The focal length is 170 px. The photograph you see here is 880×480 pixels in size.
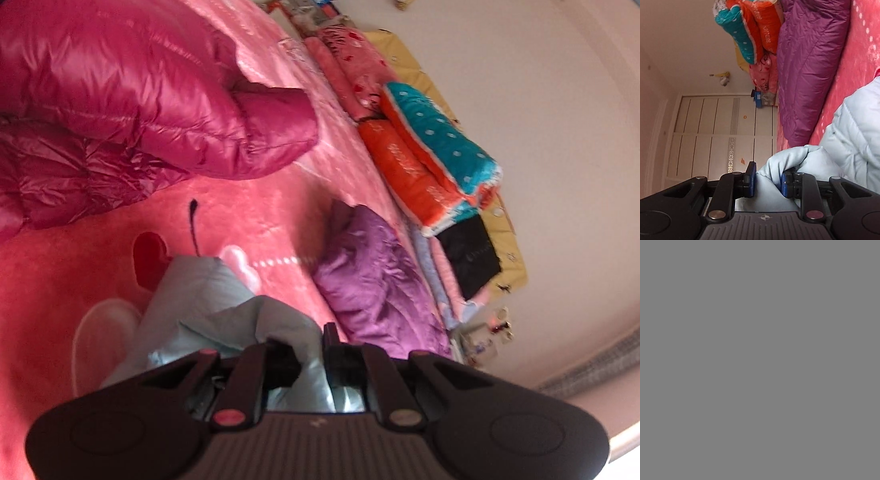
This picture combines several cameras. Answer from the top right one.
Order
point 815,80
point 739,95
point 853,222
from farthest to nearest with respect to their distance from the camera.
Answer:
1. point 739,95
2. point 815,80
3. point 853,222

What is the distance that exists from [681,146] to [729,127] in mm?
949

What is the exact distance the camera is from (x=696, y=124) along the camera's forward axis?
9.393 ft

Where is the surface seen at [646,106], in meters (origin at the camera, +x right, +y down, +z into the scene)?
(-1.771, -0.229, 2.147)

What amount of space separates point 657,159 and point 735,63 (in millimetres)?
2042

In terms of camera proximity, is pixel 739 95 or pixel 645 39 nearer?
pixel 645 39

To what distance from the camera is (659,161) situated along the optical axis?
2452 millimetres

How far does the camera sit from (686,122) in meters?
2.885

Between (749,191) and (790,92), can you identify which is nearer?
(749,191)

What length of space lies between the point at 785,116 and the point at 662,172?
9.426 feet

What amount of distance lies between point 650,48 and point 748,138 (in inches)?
83.32

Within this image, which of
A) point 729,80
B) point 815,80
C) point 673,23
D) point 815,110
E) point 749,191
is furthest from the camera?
point 729,80

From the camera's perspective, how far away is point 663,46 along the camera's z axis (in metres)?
1.860

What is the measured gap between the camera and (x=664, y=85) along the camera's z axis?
8.329 feet

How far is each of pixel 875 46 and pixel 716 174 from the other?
268.8 centimetres

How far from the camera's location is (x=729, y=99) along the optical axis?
302.4 centimetres

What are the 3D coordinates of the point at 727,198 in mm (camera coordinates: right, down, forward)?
(-15, 35, 68)

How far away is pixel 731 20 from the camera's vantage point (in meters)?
0.900

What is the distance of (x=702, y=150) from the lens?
2.667 metres

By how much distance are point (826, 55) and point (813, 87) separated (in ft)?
0.237

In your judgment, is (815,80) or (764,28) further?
(764,28)

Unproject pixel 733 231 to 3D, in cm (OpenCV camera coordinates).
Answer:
(-0.9, 3.8, 4.7)

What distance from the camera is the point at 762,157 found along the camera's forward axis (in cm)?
258.9
